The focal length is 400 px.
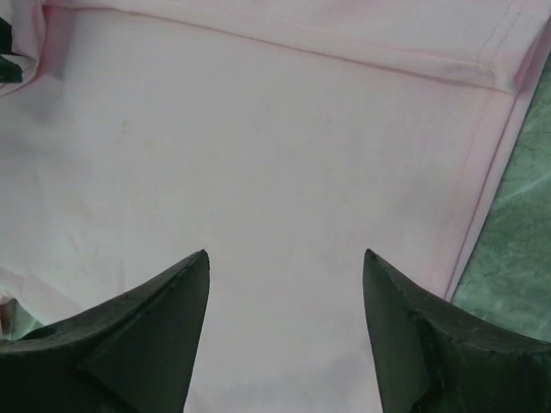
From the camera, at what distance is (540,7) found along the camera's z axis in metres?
0.184

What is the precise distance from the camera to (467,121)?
0.202 m

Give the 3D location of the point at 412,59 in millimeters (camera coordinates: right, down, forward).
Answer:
(74, -79, 211)

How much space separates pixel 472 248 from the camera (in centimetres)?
20.3

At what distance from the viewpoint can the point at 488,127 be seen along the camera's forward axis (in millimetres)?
197

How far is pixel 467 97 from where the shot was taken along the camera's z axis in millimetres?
202

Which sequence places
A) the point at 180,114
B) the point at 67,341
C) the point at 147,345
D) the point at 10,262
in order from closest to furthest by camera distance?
the point at 67,341 → the point at 147,345 → the point at 180,114 → the point at 10,262

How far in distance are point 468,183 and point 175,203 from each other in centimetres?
19.9

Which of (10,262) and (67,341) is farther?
(10,262)

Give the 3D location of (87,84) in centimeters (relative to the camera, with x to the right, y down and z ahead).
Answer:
(-15.4, -10.0, 33.7)

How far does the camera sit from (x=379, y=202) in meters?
0.226

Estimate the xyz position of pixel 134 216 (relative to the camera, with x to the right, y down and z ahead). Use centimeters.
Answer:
(-11.0, 0.8, 31.9)

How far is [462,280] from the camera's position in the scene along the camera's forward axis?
0.680 feet

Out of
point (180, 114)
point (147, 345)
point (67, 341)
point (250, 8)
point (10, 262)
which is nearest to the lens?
point (67, 341)

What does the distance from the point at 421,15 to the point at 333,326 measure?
0.603ft

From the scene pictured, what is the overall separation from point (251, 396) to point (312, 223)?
0.130 meters

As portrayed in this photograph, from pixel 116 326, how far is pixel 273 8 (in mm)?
227

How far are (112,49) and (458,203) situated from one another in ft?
0.922

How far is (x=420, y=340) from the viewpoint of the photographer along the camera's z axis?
0.244ft

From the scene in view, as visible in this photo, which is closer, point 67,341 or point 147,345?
point 67,341

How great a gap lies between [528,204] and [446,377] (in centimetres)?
16.6

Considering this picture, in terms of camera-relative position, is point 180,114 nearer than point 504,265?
No

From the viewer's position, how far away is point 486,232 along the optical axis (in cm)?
20.1
